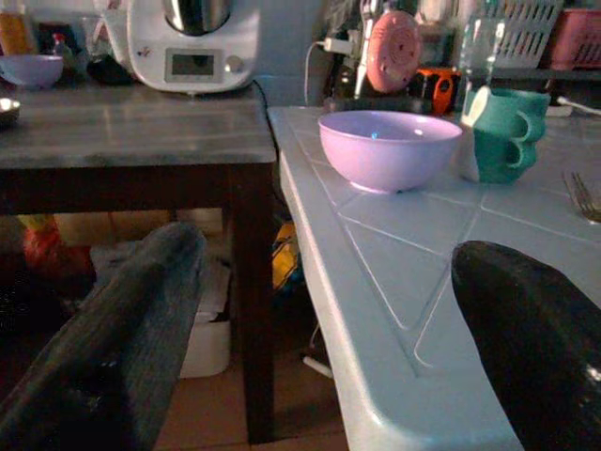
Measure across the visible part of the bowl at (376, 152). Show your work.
True size ≈ 12.2 cm
Opposite edges: (325, 152), (453, 152)
Apparent size = 453 - 325 = 128 px
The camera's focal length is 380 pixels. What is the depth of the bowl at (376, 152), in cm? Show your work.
Depth = focal length * true size / apparent size = 380 * 12.2 / 128 = 36.2 cm
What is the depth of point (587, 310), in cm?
6.6
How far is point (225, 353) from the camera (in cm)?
103.9
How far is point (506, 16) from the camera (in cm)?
80.0
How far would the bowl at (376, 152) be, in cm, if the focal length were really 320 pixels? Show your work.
Depth = focal length * true size / apparent size = 320 * 12.2 / 128 = 30.5 cm
